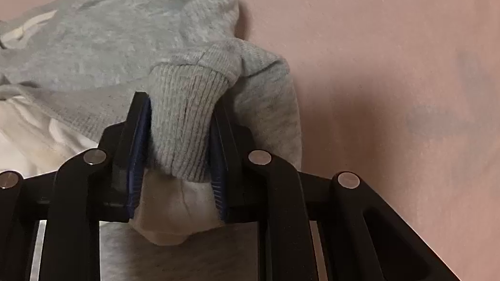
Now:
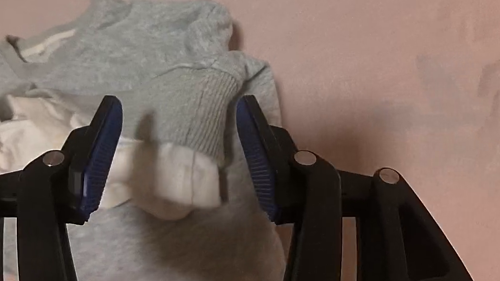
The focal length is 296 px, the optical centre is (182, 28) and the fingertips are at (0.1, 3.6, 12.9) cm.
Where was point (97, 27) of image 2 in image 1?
[79, 8]
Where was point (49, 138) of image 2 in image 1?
[16, 143]
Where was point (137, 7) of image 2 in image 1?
out of view
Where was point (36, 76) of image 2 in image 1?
[13, 65]
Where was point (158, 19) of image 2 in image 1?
out of view
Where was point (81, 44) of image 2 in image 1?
[61, 27]
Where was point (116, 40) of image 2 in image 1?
[100, 23]
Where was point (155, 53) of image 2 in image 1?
[145, 39]
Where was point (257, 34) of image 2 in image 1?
[269, 18]
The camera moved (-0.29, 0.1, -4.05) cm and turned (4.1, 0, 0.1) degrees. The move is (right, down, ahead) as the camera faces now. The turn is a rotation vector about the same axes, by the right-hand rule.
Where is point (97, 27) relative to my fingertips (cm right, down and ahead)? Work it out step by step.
Match in image 1: (79, 8)
Lens distortion: small
Without the rotation = (79, 8) rotated by (-4.1, 0, -0.1) degrees = (79, 29)
Shift in x = 79 − 97 = -18 px
Pixels from centre = 79 − 182 = -103 px
Depth = (focal length × move right − pixels from centre × move ahead) ÷ shift = (296 × (-0.29) − (-103) × (-4.05)) ÷ (-18) = (-85.84 − 417.15) ÷ (-18) = -502.99 ÷ (-18) = 27.9 cm
Right of the camera ≈ -8.3 cm
Down from the camera ≈ 0.0 cm
Offset = (right, down, depth) − fingertips = (-8.3, 0.0, 27.9) − (0.1, 3.6, 12.9) = (-8.4, -3.6, 15.0) cm
Between the fingers? no
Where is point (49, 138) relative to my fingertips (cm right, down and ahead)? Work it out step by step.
Match in image 1: (16, 143)
Lens distortion: too large to triangulate
Depth by eye ≈ 16.2 cm
Right of the camera ≈ -8.3 cm
Down from the camera ≈ 6.9 cm
Offset = (right, down, depth) − fingertips = (-8.3, 6.9, 16.2) − (0.1, 3.6, 12.9) = (-8.4, 3.3, 3.3) cm
Between the fingers? no
